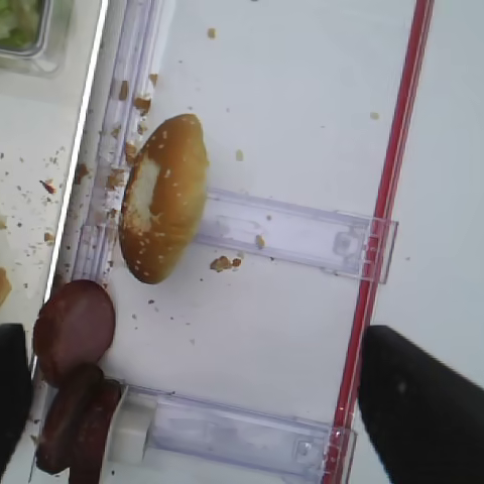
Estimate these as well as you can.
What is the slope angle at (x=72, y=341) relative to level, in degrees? About 57 deg.
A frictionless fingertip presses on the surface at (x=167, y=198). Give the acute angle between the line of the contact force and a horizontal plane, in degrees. About 61 deg.
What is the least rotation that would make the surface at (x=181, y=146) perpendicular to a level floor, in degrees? About 54 deg.
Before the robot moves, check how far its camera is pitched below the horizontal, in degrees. About 84 deg.
